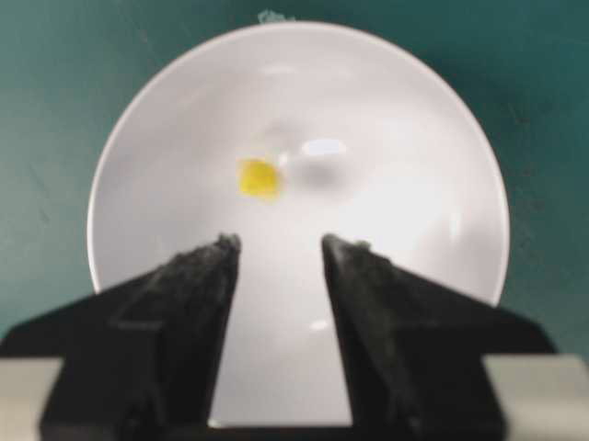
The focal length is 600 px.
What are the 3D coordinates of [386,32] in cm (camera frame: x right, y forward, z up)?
(4.4, 27.5, 9.1)

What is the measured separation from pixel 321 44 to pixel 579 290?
15.4cm

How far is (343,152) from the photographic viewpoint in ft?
0.879

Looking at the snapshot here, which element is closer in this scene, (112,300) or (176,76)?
(112,300)

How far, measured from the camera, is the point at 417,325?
0.088 m

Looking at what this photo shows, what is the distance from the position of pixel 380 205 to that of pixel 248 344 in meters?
0.091

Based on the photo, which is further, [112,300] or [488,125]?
[488,125]

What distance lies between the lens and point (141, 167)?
10.13 inches

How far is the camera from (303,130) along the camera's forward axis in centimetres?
25.9

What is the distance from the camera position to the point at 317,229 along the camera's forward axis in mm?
278

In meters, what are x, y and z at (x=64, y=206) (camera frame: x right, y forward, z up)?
(-0.112, 0.297, 0.011)

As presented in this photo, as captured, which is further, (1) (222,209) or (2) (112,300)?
(1) (222,209)

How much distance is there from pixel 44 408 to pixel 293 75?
0.208 m

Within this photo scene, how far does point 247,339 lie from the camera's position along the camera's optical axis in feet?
0.934

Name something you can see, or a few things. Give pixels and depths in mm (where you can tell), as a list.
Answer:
- yellow hexagonal prism block (258,178): 266 mm
- bowl (442,165)

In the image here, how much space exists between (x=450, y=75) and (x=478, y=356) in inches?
8.50

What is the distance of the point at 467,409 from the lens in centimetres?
7.7

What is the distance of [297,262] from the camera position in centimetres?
28.1
